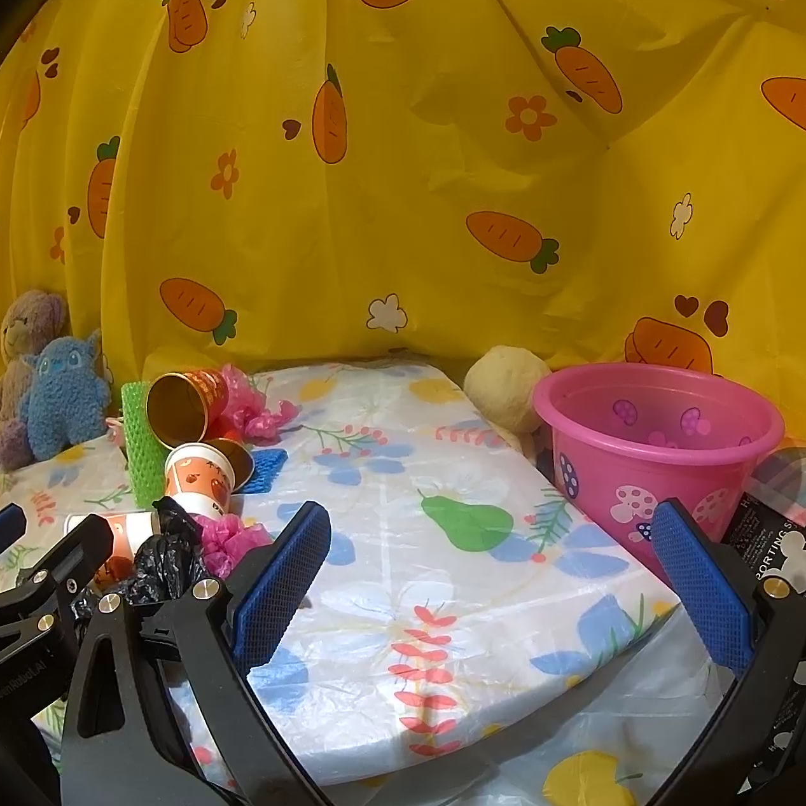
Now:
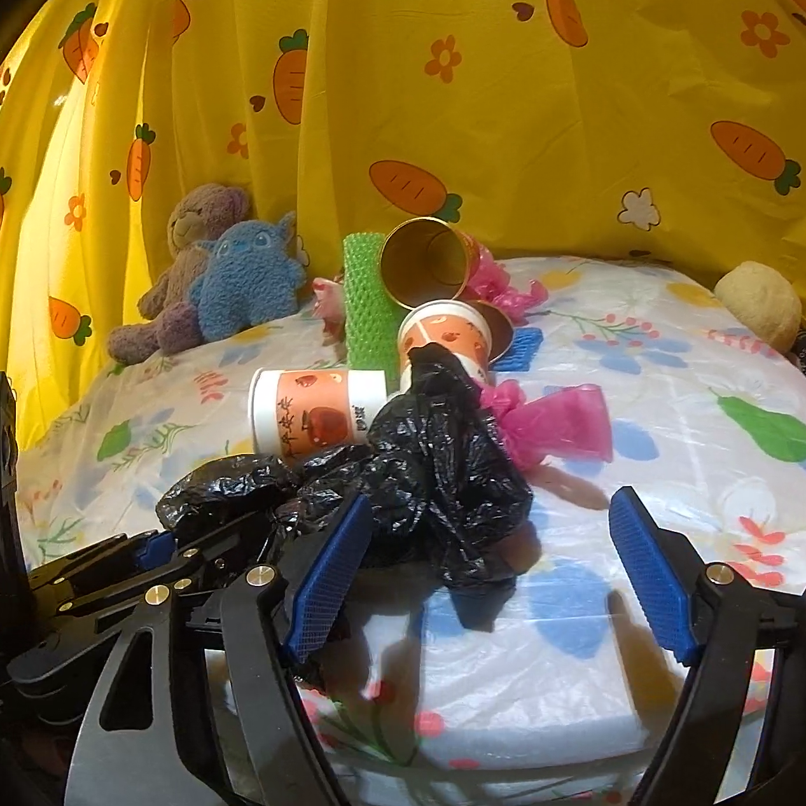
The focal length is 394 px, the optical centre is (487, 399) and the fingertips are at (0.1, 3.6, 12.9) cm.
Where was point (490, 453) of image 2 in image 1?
[202, 577]
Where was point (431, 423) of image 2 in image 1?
[166, 558]
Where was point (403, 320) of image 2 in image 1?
[166, 460]
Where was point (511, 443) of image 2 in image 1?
[225, 565]
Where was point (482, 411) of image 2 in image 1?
[202, 545]
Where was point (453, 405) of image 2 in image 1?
[184, 541]
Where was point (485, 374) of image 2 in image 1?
[221, 505]
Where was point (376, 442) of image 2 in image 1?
[136, 571]
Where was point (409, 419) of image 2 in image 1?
[151, 557]
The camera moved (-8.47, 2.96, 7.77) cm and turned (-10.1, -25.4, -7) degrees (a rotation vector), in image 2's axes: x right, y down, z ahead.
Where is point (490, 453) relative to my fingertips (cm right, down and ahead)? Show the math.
In image 1: (202, 577)
Lens distortion: too large to triangulate
Depth ≈ 15.7 cm
Right of the camera = (x - centre x) × depth / focal length = (490 - 487) × 15.7 / 394 = 0.1 cm
Down from the camera = (y - centre y) × depth / focal length = (453 - 399) × 15.7 / 394 = 2.2 cm
Offset = (right, down, depth) - fingertips = (0.1, 2.2, 15.7) - (0.1, 3.6, 12.9) = (0.0, -1.4, 2.8) cm
If I closed now, would that point be between the fingertips? no
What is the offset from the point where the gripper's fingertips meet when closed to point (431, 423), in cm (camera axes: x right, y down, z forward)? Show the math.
In image 1: (166, 558)
Lens distortion: too large to triangulate
Depth ≈ 15.9 cm
Right of the camera = (x - centre x) × depth / focal length = (431 - 487) × 15.9 / 394 = -2.3 cm
Down from the camera = (y - centre y) × depth / focal length = (423 - 399) × 15.9 / 394 = 1.0 cm
Offset = (right, down, depth) - fingertips = (-2.3, 1.0, 15.9) - (0.1, 3.6, 12.9) = (-2.4, -2.6, 3.0) cm
If I closed now, would that point be between the fingertips? no
